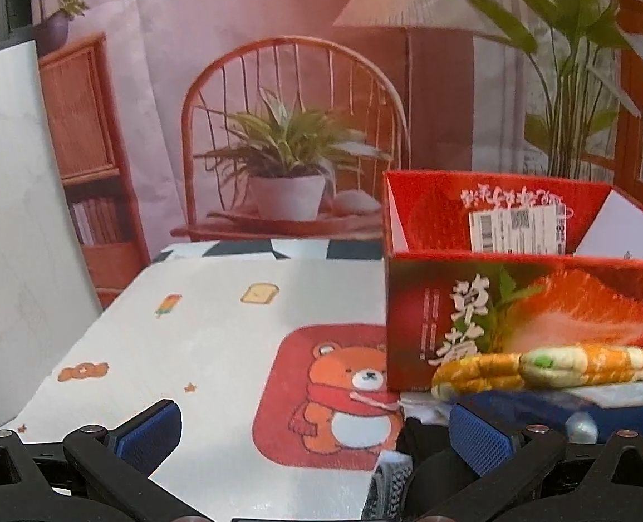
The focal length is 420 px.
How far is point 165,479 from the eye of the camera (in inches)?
10.39

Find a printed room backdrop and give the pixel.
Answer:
(294,69)

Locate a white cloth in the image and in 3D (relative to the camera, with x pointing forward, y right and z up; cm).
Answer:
[210,319], at (45.8, -12.6, -6.5)

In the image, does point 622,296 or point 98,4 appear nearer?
point 622,296

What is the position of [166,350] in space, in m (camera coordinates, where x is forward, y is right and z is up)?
(0.409, -0.162, -0.092)

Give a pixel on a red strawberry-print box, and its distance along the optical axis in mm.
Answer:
[544, 314], 282 mm

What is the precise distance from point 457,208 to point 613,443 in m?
0.430

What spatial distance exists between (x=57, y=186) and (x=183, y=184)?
0.455 meters

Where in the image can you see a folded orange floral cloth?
(567, 367)

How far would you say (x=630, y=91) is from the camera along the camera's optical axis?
548 millimetres

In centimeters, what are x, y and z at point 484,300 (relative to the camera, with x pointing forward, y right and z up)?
(28.6, 11.8, -2.7)

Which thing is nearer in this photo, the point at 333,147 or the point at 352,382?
the point at 352,382

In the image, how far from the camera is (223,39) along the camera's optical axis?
2.086 feet

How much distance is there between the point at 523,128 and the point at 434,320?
506 millimetres

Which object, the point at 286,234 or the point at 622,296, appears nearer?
the point at 622,296

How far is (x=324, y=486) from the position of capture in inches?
10.16

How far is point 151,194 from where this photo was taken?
78.9cm

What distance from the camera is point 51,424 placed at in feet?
1.014

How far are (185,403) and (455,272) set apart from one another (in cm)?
25.0

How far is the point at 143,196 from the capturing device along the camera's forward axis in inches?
31.19

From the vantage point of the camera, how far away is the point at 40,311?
958 mm
